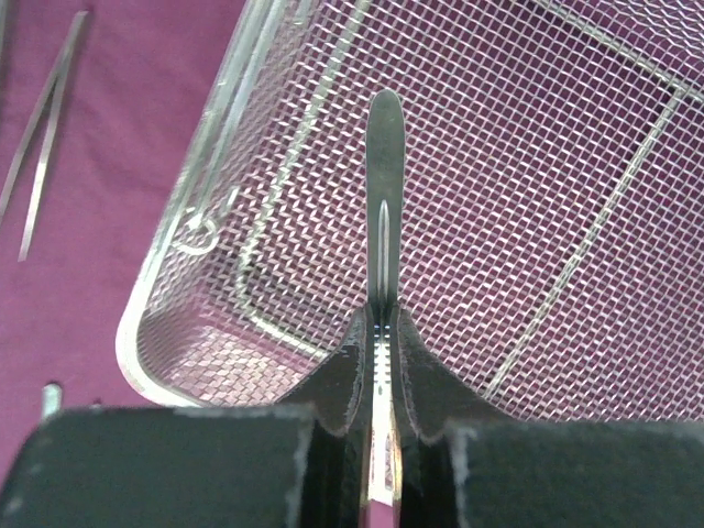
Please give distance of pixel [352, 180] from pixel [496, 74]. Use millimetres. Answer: Straight line: 88 mm.
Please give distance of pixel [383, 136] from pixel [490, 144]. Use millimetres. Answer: Straight line: 116 mm.
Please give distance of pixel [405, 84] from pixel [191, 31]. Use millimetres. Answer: Straight line: 106 mm.
